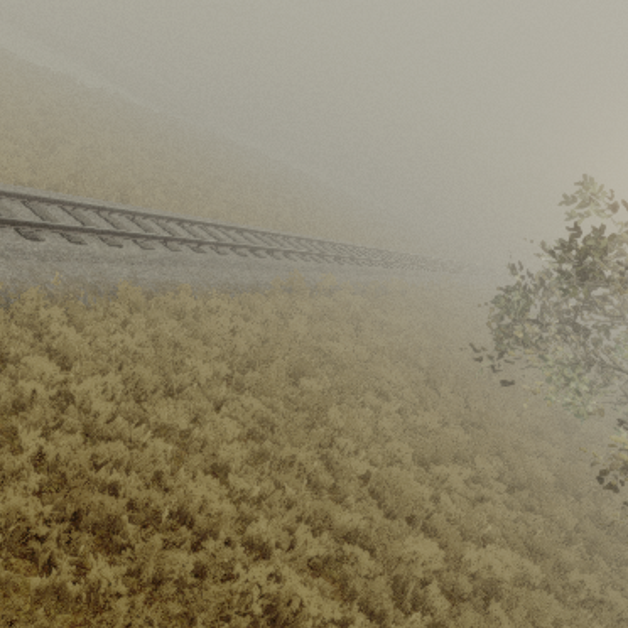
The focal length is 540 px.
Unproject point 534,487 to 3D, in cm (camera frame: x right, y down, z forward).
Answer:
(515, 413, 1293)

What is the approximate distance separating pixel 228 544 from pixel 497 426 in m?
10.3

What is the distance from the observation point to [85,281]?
10.9m

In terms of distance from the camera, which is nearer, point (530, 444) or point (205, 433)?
point (205, 433)

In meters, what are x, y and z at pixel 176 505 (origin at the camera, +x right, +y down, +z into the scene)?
(-1.82, 2.54, 6.81)

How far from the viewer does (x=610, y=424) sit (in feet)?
73.8

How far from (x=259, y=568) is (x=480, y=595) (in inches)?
180

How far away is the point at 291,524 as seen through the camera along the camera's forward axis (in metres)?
7.53

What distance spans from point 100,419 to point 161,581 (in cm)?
265

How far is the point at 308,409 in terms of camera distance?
11.1 meters

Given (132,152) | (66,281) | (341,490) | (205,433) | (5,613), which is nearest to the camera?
(5,613)

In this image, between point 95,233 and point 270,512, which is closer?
point 270,512

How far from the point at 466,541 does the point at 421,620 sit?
3487 mm

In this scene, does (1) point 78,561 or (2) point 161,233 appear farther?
(2) point 161,233

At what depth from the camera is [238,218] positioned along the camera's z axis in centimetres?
2286

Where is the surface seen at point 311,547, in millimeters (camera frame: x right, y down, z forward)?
(-47, 3373, 7525)

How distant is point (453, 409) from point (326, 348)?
154 inches

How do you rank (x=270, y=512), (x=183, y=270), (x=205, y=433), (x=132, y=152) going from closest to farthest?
(x=270, y=512)
(x=205, y=433)
(x=183, y=270)
(x=132, y=152)

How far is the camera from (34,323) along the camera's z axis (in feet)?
29.4

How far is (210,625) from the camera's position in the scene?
5518 millimetres

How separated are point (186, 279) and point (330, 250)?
1254cm

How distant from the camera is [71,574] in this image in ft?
16.9
